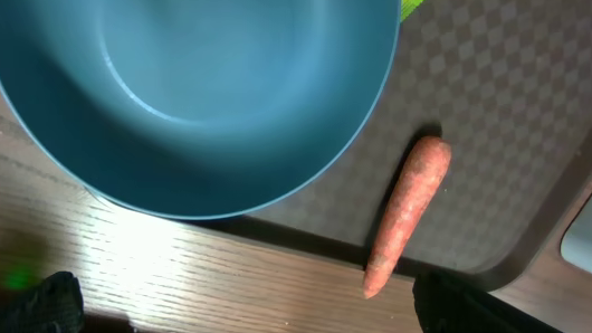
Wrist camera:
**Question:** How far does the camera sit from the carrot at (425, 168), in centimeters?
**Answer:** 26.1 cm

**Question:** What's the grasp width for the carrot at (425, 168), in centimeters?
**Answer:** 2.3 cm

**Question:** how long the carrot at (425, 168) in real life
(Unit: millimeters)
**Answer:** 126 mm

